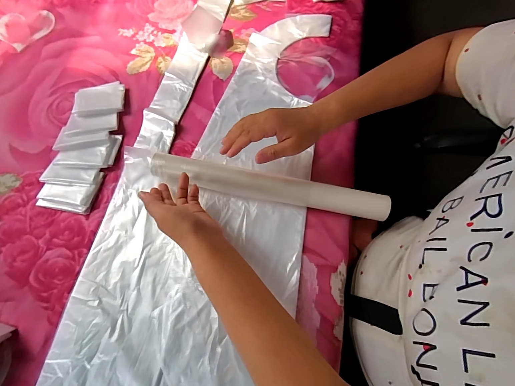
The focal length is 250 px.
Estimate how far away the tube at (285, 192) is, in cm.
38.9
